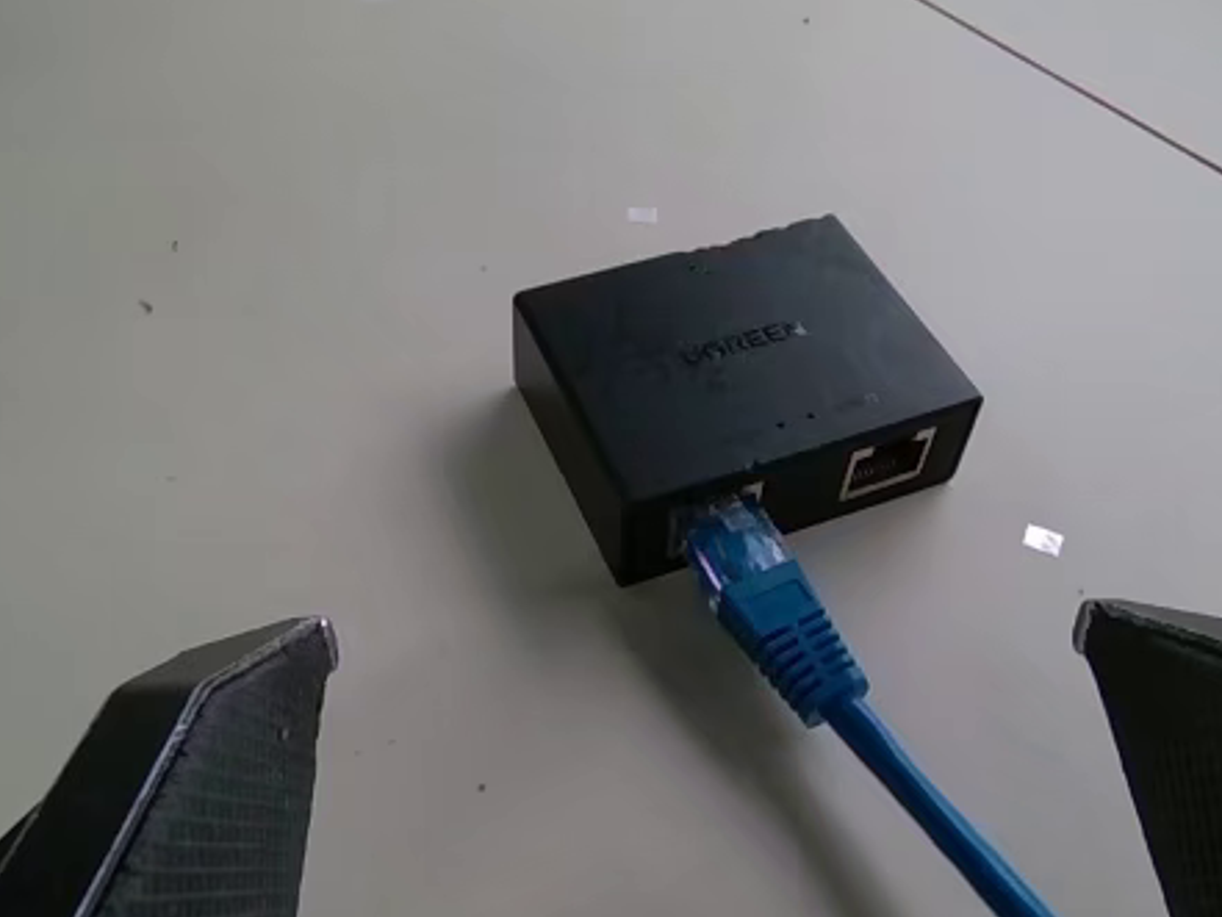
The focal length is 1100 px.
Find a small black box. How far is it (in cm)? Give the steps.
Position in the image: (760, 364)
Opposite edges: (548, 446), (923, 325)
Span in pixels = √((923 - 548)² + (446 - 325)²) = 394 px
Physical span ≈ 5.8 cm
Depth = focal length × physical span / span in pixels = 1100 × 5.8 / 394 = 16.2 cm
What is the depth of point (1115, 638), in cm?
9.5
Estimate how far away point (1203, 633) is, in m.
0.083
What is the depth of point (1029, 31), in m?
0.237
